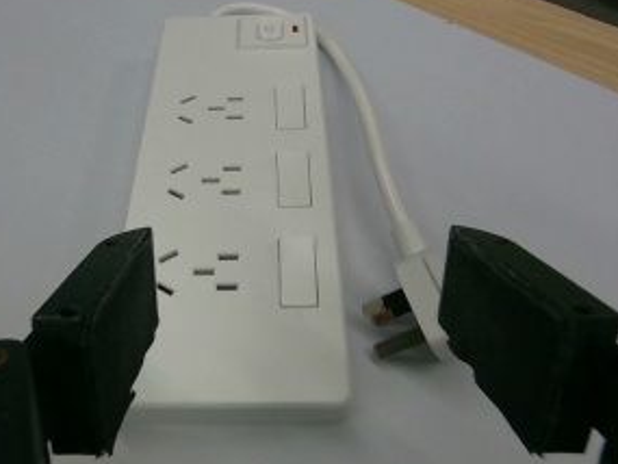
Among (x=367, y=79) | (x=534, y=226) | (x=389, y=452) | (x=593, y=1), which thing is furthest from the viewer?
(x=593, y=1)

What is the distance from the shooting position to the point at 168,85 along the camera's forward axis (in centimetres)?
23.0

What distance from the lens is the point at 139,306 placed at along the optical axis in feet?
0.28

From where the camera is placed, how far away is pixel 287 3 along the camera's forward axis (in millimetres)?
315

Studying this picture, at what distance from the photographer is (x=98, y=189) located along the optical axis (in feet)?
0.73

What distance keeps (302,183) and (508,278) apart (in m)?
0.13

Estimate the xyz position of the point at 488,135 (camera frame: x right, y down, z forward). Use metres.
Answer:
(0.093, -0.051, 0.257)

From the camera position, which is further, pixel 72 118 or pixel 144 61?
pixel 144 61

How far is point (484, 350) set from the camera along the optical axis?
0.292 ft

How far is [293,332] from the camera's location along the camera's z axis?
16.5 cm

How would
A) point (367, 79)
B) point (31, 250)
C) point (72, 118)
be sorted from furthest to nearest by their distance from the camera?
point (367, 79) > point (72, 118) > point (31, 250)

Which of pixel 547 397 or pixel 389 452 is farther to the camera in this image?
pixel 389 452

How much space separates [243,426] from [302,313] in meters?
0.05

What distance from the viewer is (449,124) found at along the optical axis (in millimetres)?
260

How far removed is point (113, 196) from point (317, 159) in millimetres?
101

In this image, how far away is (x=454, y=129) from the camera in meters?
0.26

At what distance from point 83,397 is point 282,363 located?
0.10 metres

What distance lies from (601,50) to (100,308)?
0.37 meters

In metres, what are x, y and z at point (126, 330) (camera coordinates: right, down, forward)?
(-0.032, 0.017, 0.079)

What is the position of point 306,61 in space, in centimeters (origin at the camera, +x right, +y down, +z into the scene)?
(-0.2, -8.8, 24.4)

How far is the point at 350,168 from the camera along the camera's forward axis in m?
0.24

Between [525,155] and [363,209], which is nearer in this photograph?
[363,209]

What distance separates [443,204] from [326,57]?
4.69 inches
